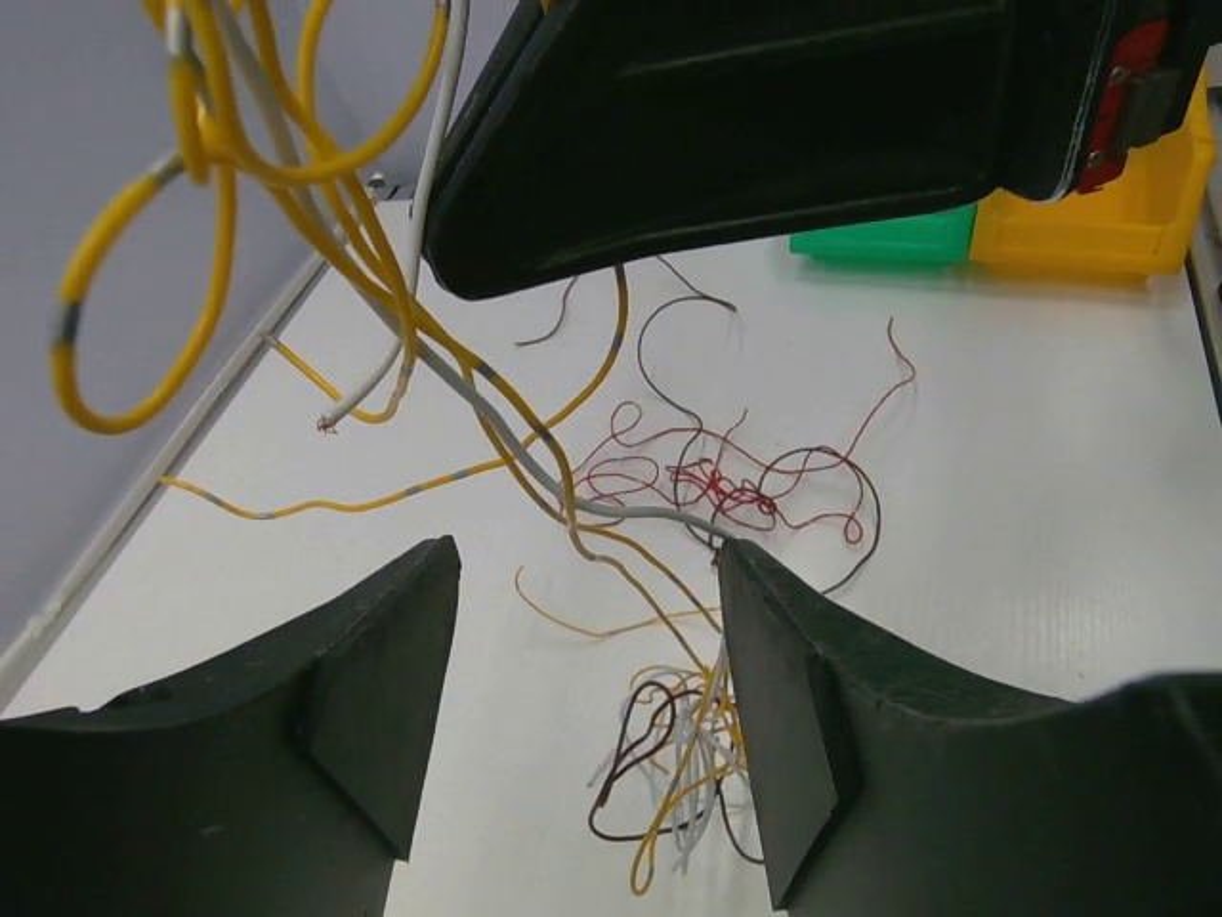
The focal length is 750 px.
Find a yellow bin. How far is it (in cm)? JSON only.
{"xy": [1131, 228], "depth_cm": 45.9}
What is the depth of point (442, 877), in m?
0.358
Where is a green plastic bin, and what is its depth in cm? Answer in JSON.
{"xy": [940, 237], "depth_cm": 50.8}
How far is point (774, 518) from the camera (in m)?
0.440
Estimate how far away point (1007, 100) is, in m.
0.102
